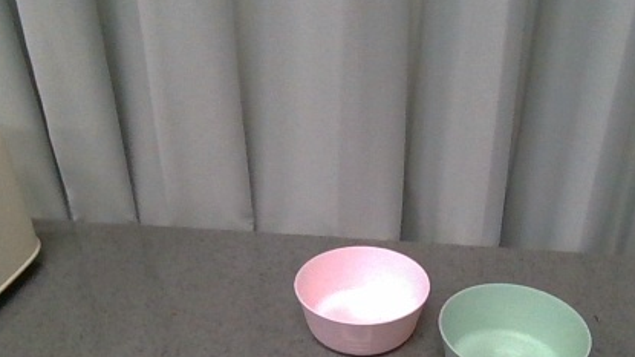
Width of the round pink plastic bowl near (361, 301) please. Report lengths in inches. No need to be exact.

4 inches.

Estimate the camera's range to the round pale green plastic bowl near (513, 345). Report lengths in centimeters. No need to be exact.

53 centimeters.

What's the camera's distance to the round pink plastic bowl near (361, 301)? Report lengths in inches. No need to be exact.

23 inches.

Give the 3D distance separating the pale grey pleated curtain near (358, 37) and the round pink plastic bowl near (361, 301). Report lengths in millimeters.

249 millimeters.

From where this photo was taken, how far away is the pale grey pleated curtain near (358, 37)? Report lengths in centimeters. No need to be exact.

57 centimeters.

